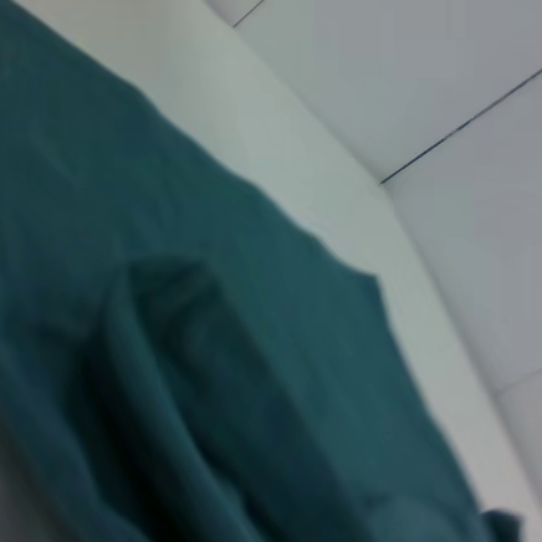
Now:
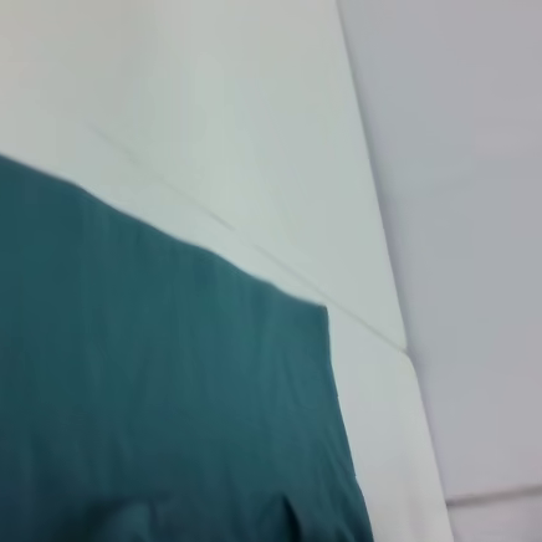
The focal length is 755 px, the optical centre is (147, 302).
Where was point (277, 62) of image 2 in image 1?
[350, 246]
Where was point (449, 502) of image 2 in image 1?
out of view
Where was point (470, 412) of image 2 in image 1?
out of view
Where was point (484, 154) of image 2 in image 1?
out of view
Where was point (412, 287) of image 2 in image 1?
out of view
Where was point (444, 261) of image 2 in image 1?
out of view
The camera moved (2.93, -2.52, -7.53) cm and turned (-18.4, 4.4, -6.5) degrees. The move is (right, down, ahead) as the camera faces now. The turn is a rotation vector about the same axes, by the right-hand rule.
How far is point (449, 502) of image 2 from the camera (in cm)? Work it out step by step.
Match in image 1: out of view, so can't triangulate
Depth ≈ 88.1 cm
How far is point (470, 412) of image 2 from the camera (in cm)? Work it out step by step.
Match in image 1: out of view, so can't triangulate
Depth ≈ 89.1 cm
